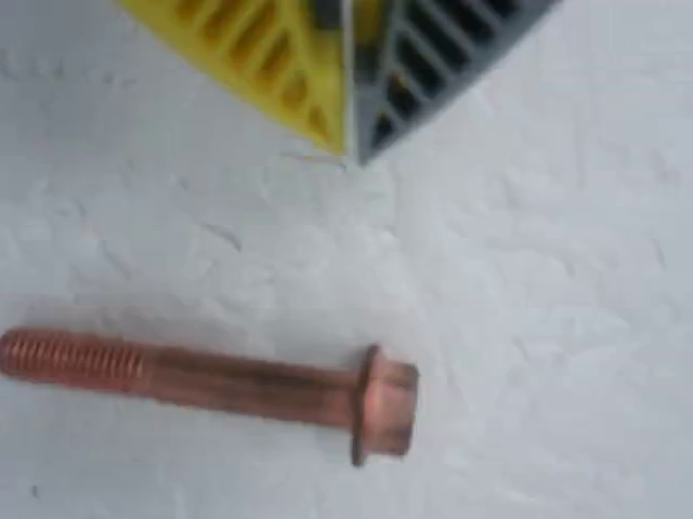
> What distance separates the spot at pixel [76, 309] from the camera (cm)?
15.8 cm
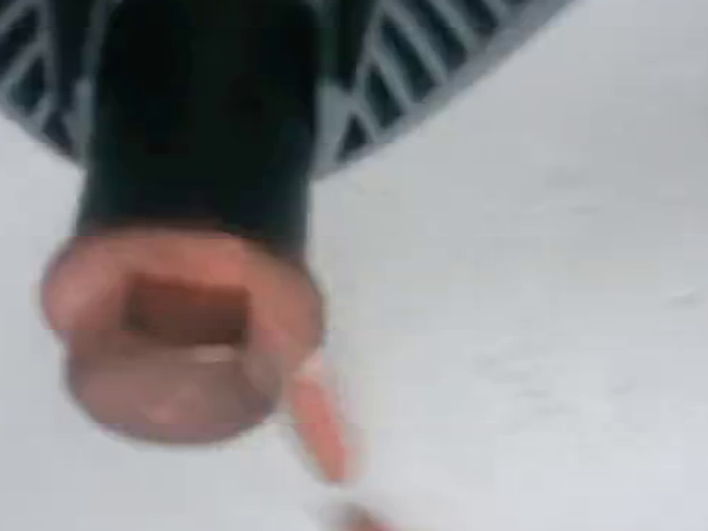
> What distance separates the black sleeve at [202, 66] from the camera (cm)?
6.6 cm
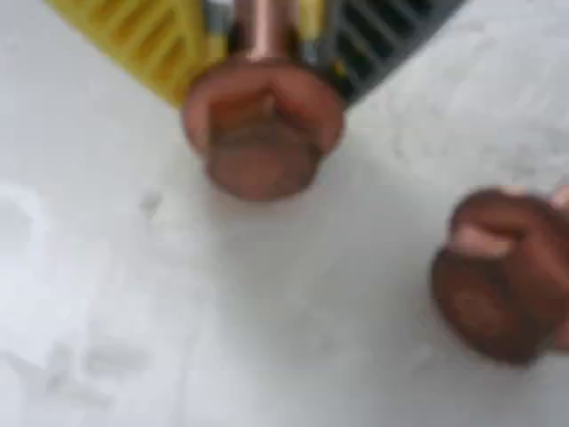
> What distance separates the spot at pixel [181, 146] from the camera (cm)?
11.4 cm
